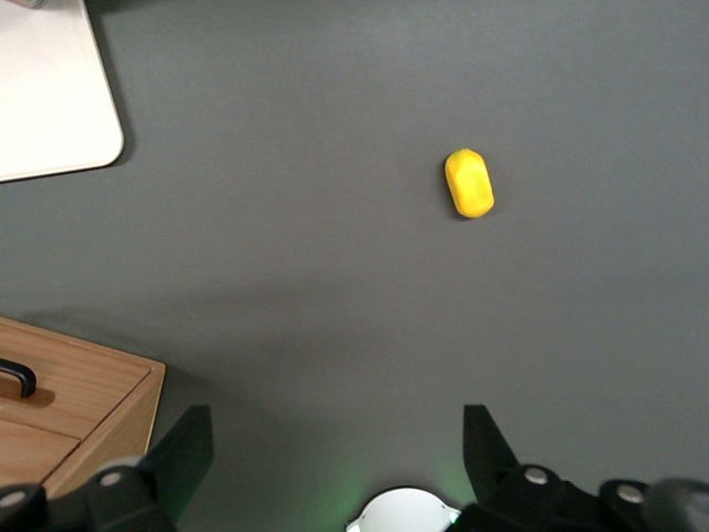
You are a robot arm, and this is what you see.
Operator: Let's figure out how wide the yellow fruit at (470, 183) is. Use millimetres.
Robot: 47
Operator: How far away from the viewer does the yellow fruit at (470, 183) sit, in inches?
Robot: 19.1
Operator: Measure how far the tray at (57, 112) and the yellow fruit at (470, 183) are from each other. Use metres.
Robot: 0.488
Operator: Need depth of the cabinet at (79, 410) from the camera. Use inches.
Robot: 18.4
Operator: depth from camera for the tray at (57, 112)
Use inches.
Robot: 19.5
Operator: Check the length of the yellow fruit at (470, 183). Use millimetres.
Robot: 81
